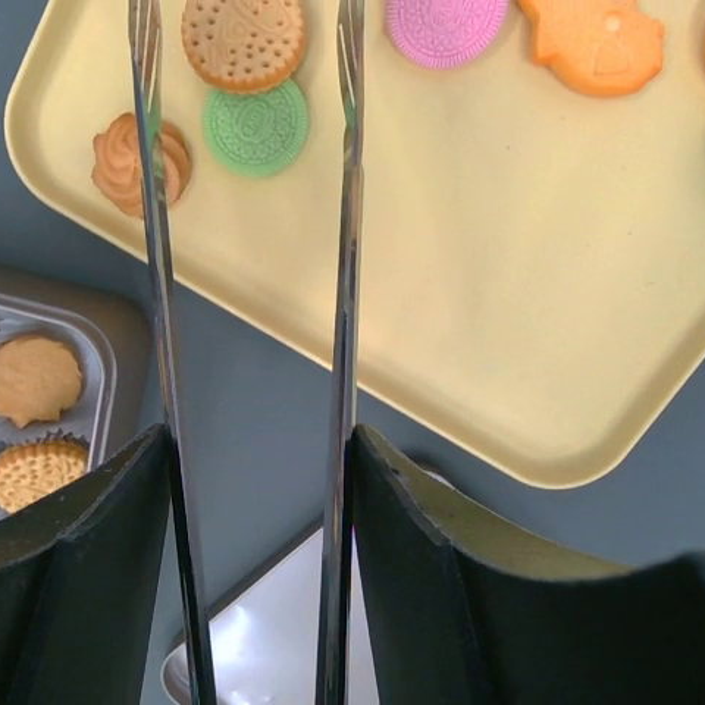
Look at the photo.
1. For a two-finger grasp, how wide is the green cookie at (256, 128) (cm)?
4.3 centimetres
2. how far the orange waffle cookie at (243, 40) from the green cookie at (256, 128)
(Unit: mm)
33 millimetres
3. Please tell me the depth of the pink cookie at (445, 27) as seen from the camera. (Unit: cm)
21.8 centimetres
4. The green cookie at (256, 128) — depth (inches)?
9.3 inches
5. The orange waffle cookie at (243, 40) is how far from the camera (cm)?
22.1 centimetres
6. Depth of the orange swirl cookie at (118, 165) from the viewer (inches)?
9.3 inches
